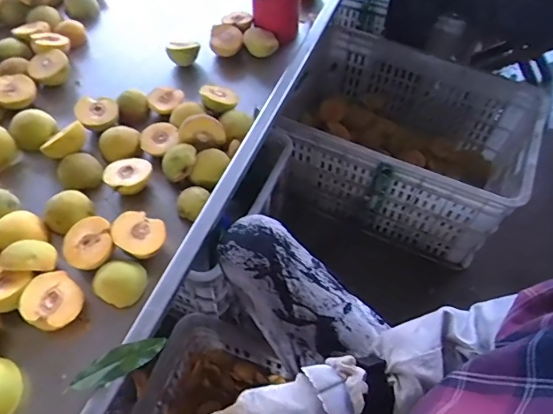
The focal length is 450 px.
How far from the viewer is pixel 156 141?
0.651 metres

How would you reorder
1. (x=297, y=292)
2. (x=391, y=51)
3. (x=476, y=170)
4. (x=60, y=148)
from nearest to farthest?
1. (x=297, y=292)
2. (x=60, y=148)
3. (x=391, y=51)
4. (x=476, y=170)

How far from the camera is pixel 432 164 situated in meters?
1.136

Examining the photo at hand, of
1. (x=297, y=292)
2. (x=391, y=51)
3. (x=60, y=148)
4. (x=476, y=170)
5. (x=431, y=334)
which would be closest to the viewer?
(x=431, y=334)

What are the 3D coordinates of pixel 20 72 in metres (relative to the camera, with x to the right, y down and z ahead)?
(-0.399, -0.209, 0.707)

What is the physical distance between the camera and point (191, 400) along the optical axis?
2.233 feet

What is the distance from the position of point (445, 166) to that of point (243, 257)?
2.682ft

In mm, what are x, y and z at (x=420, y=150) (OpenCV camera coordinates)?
(362, -143, 1113)

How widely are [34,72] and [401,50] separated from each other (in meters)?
0.752

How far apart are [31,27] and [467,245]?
0.925m

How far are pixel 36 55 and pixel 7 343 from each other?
1.500 feet

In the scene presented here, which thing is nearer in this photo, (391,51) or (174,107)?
(174,107)

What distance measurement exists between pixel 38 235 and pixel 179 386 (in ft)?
1.007

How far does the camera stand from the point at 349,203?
1.005 metres

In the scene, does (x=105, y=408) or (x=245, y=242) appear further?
(x=245, y=242)

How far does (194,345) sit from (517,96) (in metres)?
0.900

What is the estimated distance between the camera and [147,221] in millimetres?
565

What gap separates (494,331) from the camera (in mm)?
387

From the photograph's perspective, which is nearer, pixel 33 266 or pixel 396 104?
pixel 33 266

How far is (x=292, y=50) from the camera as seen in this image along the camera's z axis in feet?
2.516

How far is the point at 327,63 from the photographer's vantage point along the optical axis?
109.5 centimetres

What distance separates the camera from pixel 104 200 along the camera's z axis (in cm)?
62.2

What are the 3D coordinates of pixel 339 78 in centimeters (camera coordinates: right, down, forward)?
(16.0, -32.7, 113.5)
